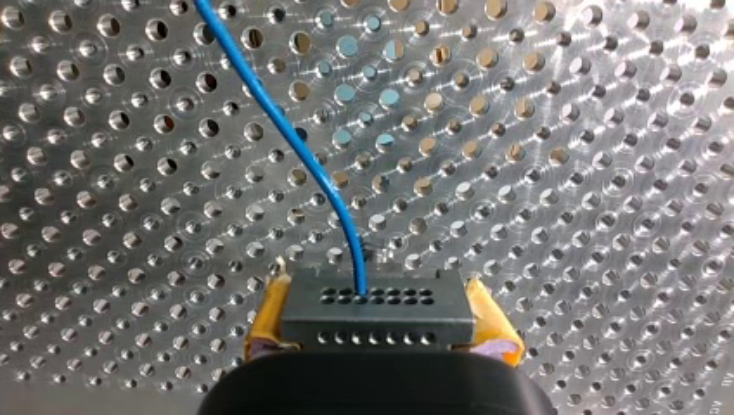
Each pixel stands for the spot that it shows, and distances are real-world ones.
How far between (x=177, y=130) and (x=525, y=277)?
0.184 meters

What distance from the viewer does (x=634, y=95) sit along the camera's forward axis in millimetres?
230

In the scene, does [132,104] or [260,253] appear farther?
[260,253]

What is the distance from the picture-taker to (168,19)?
22.0 cm

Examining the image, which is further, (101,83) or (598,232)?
(598,232)

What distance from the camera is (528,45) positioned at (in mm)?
223

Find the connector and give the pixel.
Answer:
(376,312)

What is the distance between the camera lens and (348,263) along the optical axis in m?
0.267

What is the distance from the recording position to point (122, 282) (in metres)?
0.271

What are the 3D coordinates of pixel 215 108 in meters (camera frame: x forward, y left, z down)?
(0.234, 0.069, -0.051)

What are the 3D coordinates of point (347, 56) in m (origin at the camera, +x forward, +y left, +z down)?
(0.225, 0.010, -0.072)

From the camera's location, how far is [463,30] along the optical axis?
0.221m

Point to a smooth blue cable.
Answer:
[295, 142]

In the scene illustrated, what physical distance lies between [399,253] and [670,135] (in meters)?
0.136

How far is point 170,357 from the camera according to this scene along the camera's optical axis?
291 millimetres

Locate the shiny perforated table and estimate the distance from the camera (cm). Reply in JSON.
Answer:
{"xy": [563, 172], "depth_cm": 24.5}

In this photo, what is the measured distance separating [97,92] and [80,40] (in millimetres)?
22

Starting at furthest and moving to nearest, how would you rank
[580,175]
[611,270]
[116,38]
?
[611,270] → [580,175] → [116,38]

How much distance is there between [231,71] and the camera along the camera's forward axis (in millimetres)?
227

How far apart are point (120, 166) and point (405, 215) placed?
0.450 feet
